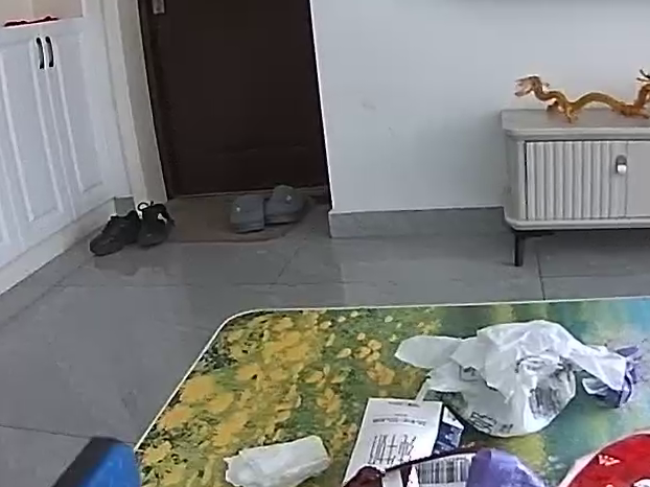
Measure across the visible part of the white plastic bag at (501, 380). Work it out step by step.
Real size ≈ 15.0 cm
Opposite edges: (420, 392), (628, 362)
Apparent size = √((628 − 420)² + (392 − 362)²) = 210 px
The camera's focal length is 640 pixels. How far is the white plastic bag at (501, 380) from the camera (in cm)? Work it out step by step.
Distance from the camera = focal length × real size / apparent size = 640 × 15.0 / 210 = 45.7 cm
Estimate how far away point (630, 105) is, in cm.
188.1
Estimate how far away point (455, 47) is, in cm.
193.2
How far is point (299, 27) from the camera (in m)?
2.550
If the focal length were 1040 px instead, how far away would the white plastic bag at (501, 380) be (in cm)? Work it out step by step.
Distance from the camera = focal length × real size / apparent size = 1040 × 15.0 / 210 = 74.3 cm
